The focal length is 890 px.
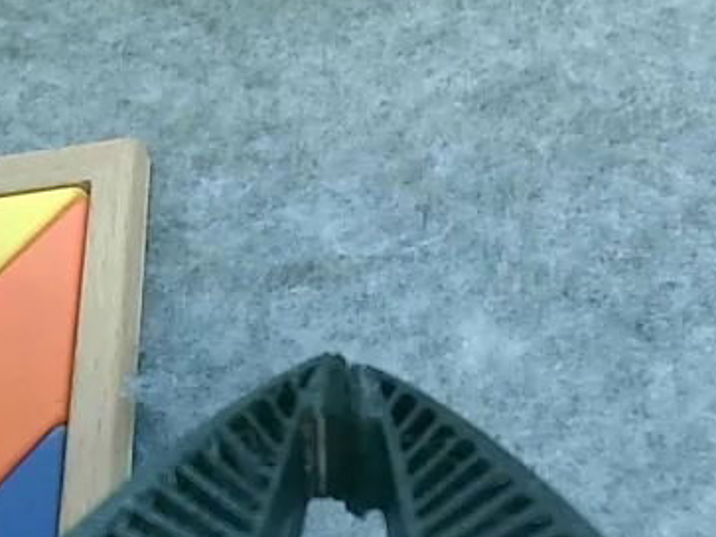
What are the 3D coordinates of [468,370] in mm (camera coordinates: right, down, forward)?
(21, 20, 173)

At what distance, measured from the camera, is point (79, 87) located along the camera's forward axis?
0.222m

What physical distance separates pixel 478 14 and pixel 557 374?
0.090 meters

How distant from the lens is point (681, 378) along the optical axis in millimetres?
164

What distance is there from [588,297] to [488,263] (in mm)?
21

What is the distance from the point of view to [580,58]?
0.197m

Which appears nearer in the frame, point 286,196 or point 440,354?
point 440,354

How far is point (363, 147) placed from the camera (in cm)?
19.8

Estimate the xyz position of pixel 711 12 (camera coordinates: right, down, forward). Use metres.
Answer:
(0.080, -0.058, 0.196)

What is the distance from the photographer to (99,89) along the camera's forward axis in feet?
0.722

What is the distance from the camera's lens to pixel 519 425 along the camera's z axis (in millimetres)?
167

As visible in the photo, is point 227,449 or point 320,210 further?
point 320,210

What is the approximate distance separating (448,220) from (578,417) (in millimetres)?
49

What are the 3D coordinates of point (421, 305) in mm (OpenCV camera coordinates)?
(13, 7, 180)

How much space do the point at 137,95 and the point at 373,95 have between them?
0.059 m

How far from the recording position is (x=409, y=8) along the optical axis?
0.697 ft

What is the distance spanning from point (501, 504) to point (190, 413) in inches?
3.81

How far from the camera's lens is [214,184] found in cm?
20.2

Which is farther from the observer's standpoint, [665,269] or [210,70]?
[210,70]

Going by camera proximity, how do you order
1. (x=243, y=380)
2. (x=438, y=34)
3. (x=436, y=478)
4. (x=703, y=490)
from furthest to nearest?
(x=438, y=34)
(x=243, y=380)
(x=703, y=490)
(x=436, y=478)

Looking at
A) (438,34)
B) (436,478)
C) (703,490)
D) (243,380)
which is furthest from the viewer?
(438,34)

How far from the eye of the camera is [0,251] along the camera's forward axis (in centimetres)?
19.4

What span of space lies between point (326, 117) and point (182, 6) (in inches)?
2.13
